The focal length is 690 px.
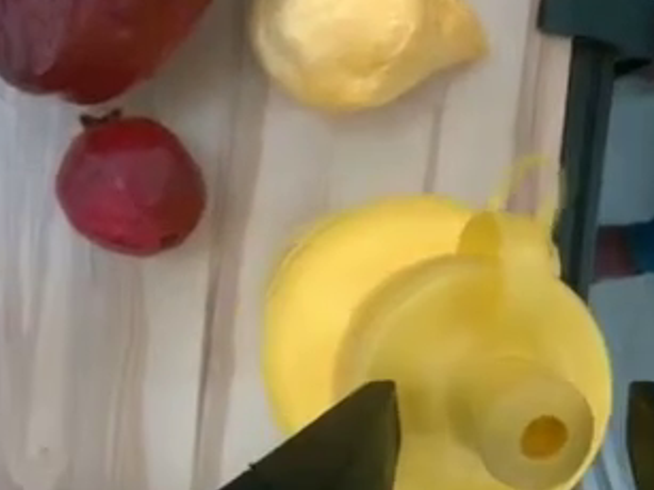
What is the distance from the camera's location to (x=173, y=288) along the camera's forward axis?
0.281m

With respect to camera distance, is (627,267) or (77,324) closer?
(77,324)

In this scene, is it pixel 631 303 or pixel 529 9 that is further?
pixel 631 303

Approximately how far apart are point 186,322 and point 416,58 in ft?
0.439

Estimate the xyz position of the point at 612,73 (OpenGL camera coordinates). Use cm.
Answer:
(12.8, 7.8, -29.8)

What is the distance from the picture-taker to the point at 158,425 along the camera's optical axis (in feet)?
0.926

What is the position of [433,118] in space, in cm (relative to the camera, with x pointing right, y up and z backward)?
(4.5, 5.3, -28.9)

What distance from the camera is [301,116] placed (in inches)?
11.17

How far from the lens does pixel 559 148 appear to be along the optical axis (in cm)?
29.6

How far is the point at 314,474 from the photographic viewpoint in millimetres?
73

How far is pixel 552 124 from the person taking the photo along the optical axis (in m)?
0.295

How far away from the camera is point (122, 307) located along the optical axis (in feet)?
0.917

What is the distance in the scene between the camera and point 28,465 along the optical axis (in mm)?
278

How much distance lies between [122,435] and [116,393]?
0.017 metres

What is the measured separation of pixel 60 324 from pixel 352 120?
0.136 m

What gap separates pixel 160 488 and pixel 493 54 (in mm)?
224

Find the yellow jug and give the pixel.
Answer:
(439, 361)

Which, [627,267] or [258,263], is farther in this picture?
[627,267]

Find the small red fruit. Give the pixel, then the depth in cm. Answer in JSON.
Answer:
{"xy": [131, 184], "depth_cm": 24.0}
